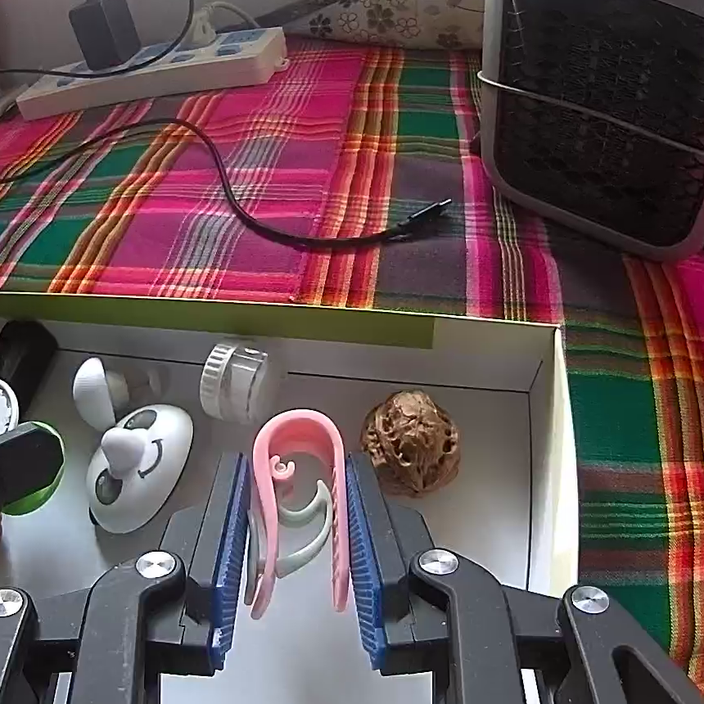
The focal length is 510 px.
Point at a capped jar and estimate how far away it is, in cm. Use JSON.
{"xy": [236, 381], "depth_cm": 14.8}
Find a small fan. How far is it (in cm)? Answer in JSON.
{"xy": [130, 463], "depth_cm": 13.7}
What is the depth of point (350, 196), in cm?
23.7
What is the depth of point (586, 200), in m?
0.178
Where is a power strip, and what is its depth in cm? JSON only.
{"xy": [163, 70], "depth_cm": 34.8}
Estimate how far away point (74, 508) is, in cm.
15.5
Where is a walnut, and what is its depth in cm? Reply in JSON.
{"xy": [412, 447], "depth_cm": 12.4}
